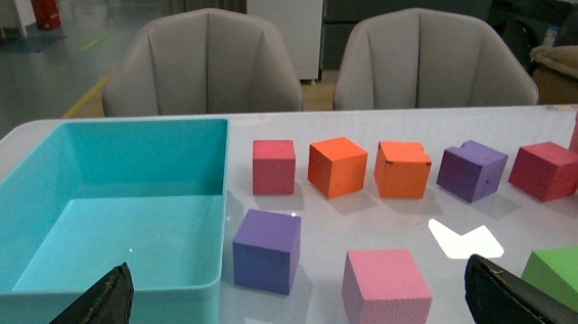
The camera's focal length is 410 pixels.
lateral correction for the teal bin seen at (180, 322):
Left 0.063 meters
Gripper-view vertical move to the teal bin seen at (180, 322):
Down
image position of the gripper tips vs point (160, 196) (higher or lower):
Lower
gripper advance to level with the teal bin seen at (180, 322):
0.141 meters
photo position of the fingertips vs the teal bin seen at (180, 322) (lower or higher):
Higher
